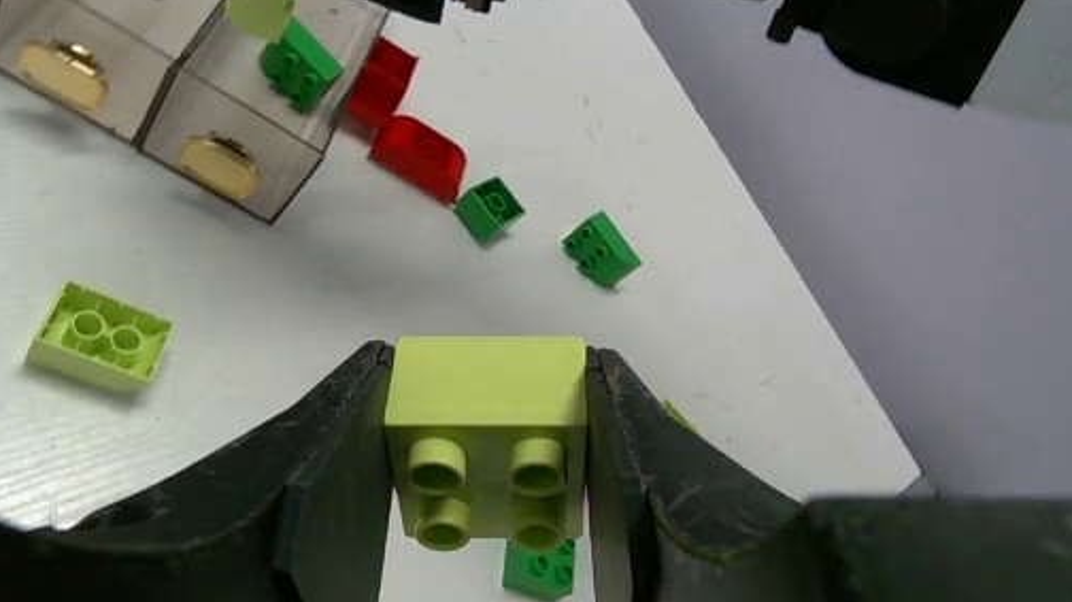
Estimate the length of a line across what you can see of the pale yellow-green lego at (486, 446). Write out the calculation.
Real span ~ 3.5 cm
Endpoints: (486, 337), (486, 537)
Apparent span = 537 - 337 = 200 px
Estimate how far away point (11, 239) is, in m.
0.366
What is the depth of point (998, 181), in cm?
70.9
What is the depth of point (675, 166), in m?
0.746
